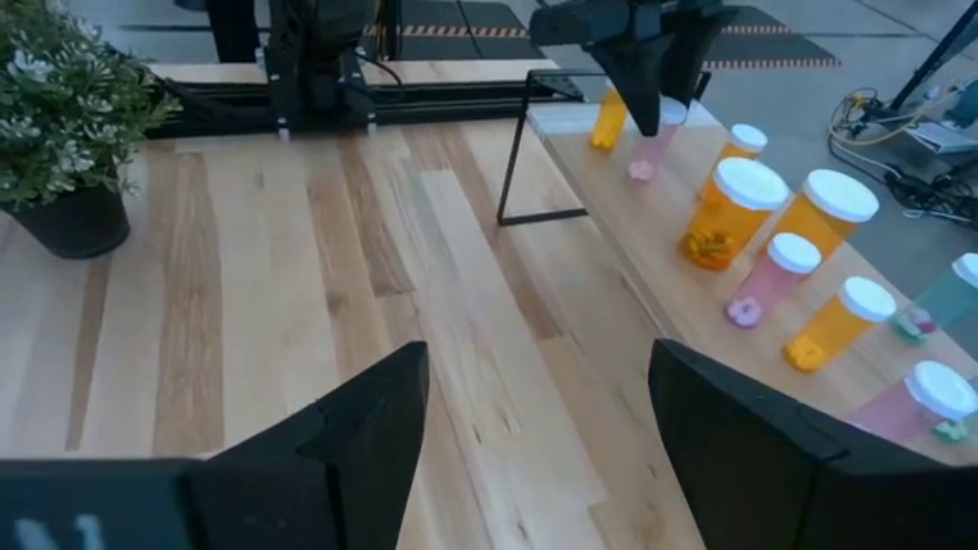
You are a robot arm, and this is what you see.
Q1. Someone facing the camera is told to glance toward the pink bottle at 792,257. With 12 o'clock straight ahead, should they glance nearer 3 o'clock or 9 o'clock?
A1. 9 o'clock.

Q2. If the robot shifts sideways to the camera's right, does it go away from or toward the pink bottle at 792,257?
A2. Toward.

